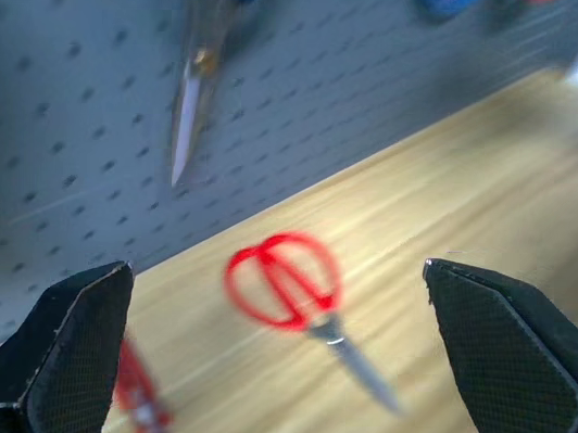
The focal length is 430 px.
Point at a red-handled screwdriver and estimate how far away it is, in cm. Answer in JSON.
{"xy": [136, 393], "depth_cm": 26.6}
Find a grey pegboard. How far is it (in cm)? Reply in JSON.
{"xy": [35, 83], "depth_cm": 20.2}
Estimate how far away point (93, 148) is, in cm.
24.6
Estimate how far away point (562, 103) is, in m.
0.479
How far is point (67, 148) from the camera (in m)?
0.236
